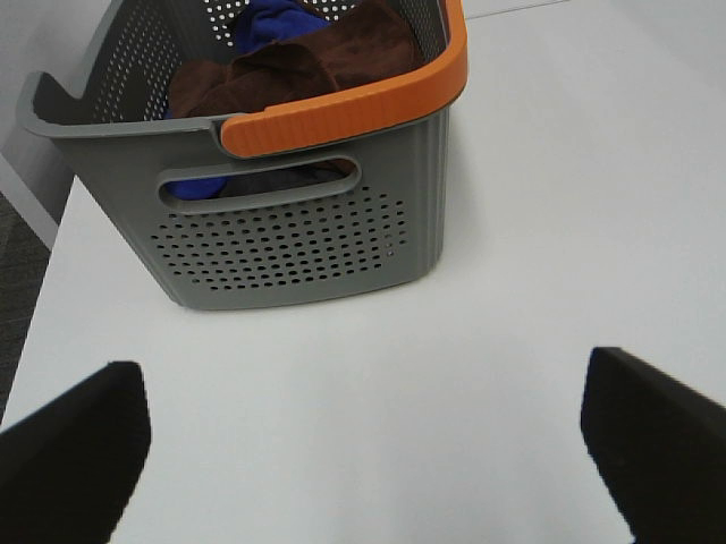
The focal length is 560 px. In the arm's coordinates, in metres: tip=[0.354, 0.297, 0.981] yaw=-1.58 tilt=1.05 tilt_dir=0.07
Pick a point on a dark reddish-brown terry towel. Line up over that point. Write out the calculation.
Dark reddish-brown terry towel: at (296, 68)
Where the gripper would land: below the picture
Error right in the picture ≈ -0.076 m
Error up in the picture ≈ 0.388 m
Picture right, in the arm's axes = (cos(yaw), sin(yaw)) = (cos(-1.58), sin(-1.58)) = (-0.009, -1.000)
Picture up, in the arm's axes = (-sin(yaw), cos(yaw)) = (1.000, -0.009)
Move = error right × picture right + error up × picture up = -0.076 × (-0.009, -1.000) + 0.388 × (1.000, -0.009) = (0.389, 0.073) m
Goal = tip + move = (0.354, 0.297) + (0.389, 0.073) = (0.743, 0.370) m
Length of the move = √(0.389² + 0.073²) = 0.396 m
Lined up already (within 0.02 m)? 0.396 ≥ 0.02, so no
